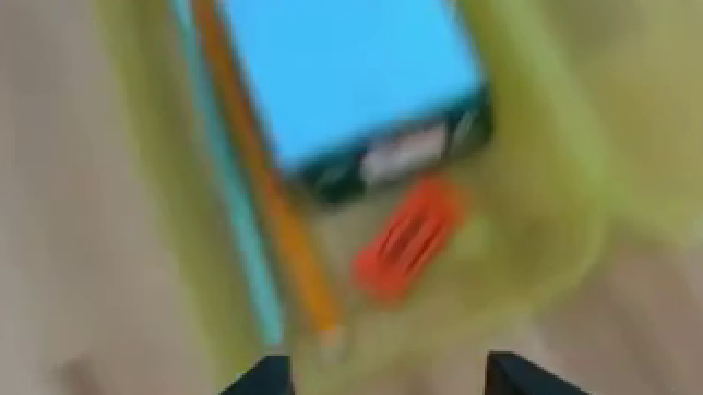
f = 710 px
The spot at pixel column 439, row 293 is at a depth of 262 mm.
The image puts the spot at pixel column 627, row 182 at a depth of 265 mm.
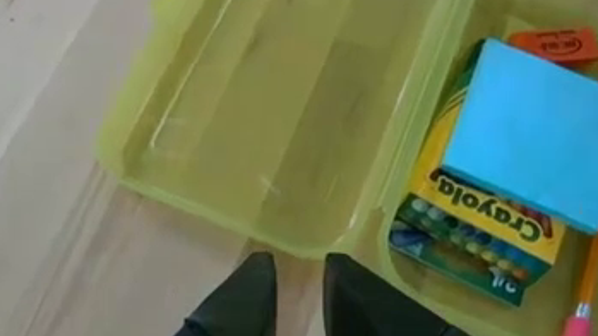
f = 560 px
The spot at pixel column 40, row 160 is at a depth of 280 mm.
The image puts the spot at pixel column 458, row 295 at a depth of 277 mm.
